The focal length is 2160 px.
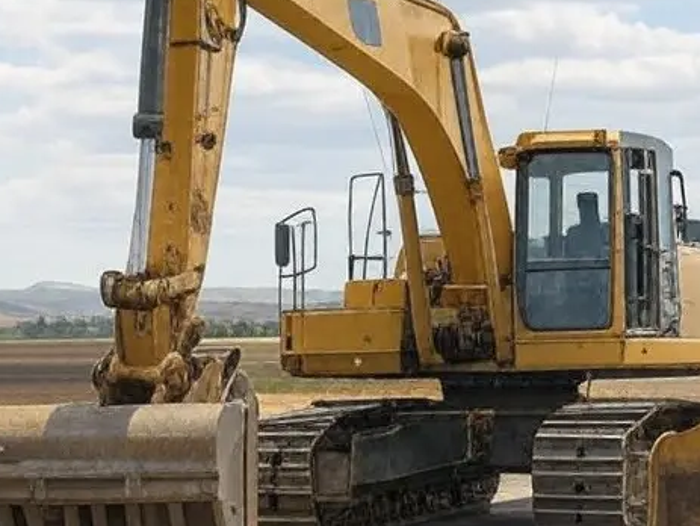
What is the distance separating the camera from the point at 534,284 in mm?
20621

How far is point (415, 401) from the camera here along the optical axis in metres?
22.0

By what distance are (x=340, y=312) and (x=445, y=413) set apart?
59.0 inches

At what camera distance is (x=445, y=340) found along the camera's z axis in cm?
2086

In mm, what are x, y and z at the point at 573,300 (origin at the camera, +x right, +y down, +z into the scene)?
(2121, 350, 20442)

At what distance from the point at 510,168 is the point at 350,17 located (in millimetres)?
3702

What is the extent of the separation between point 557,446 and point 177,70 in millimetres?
6456

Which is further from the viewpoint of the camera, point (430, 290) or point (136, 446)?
point (430, 290)

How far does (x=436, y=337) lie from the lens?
20.9 meters

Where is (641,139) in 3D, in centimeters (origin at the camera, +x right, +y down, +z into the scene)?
(280, -118, 2069)

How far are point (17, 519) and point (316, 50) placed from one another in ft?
20.6

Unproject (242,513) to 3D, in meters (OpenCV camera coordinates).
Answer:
(-0.62, 1.44, 12.44)

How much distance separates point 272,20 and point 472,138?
13.7ft

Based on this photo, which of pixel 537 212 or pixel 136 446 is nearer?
pixel 136 446

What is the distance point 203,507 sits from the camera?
1205 cm

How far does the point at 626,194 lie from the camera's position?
67.0 ft

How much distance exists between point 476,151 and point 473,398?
2723mm

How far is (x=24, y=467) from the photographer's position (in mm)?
12239

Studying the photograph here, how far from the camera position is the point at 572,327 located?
20.4 metres

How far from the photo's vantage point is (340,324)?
69.7 ft

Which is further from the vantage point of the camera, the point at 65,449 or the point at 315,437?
the point at 315,437
